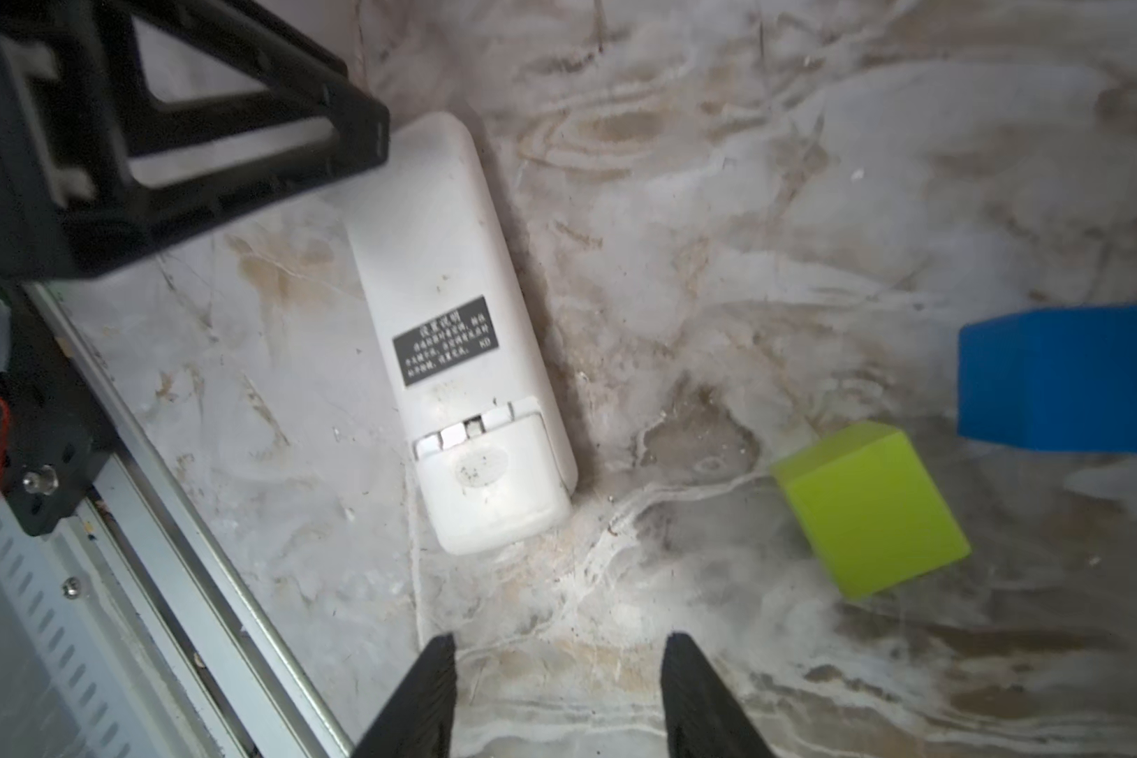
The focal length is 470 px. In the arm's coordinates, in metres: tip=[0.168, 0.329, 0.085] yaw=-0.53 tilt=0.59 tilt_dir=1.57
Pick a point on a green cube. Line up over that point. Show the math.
Green cube: at (869, 509)
Where the gripper would land: (619, 557)
Gap right in the picture ≈ 0.066 m
Gap up in the picture ≈ 0.024 m
Picture right, in the arm's axes = (cos(yaw), sin(yaw)) = (cos(-0.53), sin(-0.53)) = (0.863, -0.506)
Picture up, in the arm's axes = (-sin(yaw), cos(yaw)) = (0.506, 0.863)
Move = gap right * picture right + gap up * picture up = 0.066 * (0.863, -0.506) + 0.024 * (0.506, 0.863) = (0.069, -0.013) m
Target = tip + move = (0.168, 0.329) + (0.069, -0.013) = (0.237, 0.316) m
Distance to move = sqrt(0.069^2 + (-0.013)^2) = 0.070 m
Lined up to begin with (within 0.02 m)? 0.070 >= 0.02, so no
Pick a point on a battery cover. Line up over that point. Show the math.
Battery cover: at (492, 478)
Where the gripper would land: (619, 557)
Gap right in the picture ≈ -0.038 m
Gap up in the picture ≈ 0.027 m
Picture right, in the arm's axes = (cos(yaw), sin(yaw)) = (cos(-0.53), sin(-0.53)) = (0.863, -0.506)
Picture up, in the arm's axes = (-sin(yaw), cos(yaw)) = (0.506, 0.863)
Move = gap right * picture right + gap up * picture up = -0.038 * (0.863, -0.506) + 0.027 * (0.506, 0.863) = (-0.019, 0.043) m
Target = tip + move = (0.168, 0.329) + (-0.019, 0.043) = (0.149, 0.372) m
Distance to move = sqrt((-0.019)^2 + 0.043^2) = 0.047 m
Lined up to begin with (within 0.02 m)? 0.047 >= 0.02, so no
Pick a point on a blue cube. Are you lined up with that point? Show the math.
Blue cube: at (1078, 376)
Where the gripper would land: (619, 557)
Gap right in the picture ≈ 0.106 m
Gap up in the picture ≈ 0.053 m
Picture right, in the arm's axes = (cos(yaw), sin(yaw)) = (cos(-0.53), sin(-0.53)) = (0.863, -0.506)
Picture up, in the arm's axes = (-sin(yaw), cos(yaw)) = (0.506, 0.863)
Move = gap right * picture right + gap up * picture up = 0.106 * (0.863, -0.506) + 0.053 * (0.506, 0.863) = (0.118, -0.008) m
Target = tip + move = (0.168, 0.329) + (0.118, -0.008) = (0.286, 0.321) m
Distance to move = sqrt(0.118^2 + (-0.008)^2) = 0.118 m
Lined up (within 0.02 m)? 0.118 >= 0.02, so no
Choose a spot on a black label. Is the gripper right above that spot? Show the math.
Black label: at (446, 341)
Where the gripper would land: (619, 557)
Gap right in the picture ≈ -0.054 m
Gap up in the picture ≈ 0.068 m
Picture right, in the arm's axes = (cos(yaw), sin(yaw)) = (cos(-0.53), sin(-0.53)) = (0.863, -0.506)
Picture up, in the arm's axes = (-sin(yaw), cos(yaw)) = (0.506, 0.863)
Move = gap right * picture right + gap up * picture up = -0.054 * (0.863, -0.506) + 0.068 * (0.506, 0.863) = (-0.012, 0.086) m
Target = tip + move = (0.168, 0.329) + (-0.012, 0.086) = (0.156, 0.415) m
Distance to move = sqrt((-0.012)^2 + 0.086^2) = 0.087 m
Lined up (within 0.02 m)? 0.087 >= 0.02, so no
